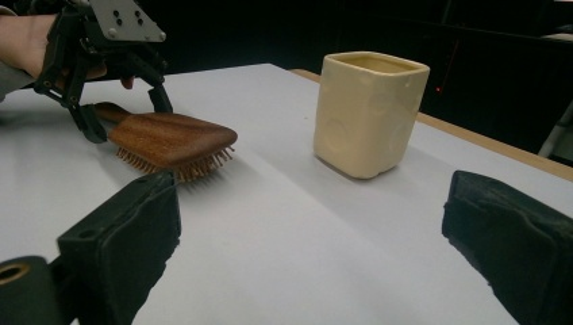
[request] If a finger tracing straight across the picture must touch the cup before the hairbrush, does it start from the left or right?
[reply] Right
[request] In a mirror-image copy of the picture, is the cup farther right than the hairbrush?
[reply] No
